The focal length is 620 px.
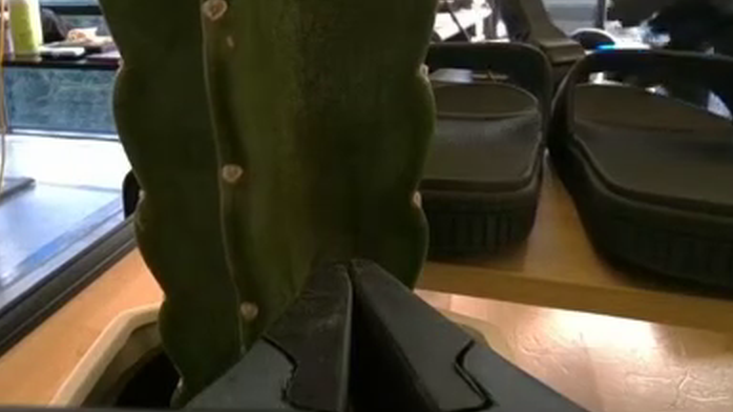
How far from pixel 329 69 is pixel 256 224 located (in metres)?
0.031

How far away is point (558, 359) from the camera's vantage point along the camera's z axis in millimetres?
437

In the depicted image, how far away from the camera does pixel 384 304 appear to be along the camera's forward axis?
8.5 centimetres

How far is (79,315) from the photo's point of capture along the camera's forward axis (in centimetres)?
43.4

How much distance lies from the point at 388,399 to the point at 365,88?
0.196 feet

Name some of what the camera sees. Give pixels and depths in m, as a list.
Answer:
- green cactus (272,79): 0.104 m

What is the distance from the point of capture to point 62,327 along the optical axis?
418mm

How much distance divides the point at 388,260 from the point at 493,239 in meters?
0.093

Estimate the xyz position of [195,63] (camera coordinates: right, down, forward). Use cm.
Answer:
(-3.3, -2.7, 11.3)

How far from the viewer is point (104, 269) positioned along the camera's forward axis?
504 mm

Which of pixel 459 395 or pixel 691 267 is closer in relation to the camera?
pixel 459 395

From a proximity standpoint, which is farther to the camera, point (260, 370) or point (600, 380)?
point (600, 380)

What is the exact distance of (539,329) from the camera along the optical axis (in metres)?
0.473

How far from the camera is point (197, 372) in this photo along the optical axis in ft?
0.465

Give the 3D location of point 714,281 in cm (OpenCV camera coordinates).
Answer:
(10.6, 2.3, 20.8)

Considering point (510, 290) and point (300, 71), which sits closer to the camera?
point (300, 71)

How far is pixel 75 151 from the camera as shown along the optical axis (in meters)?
3.629
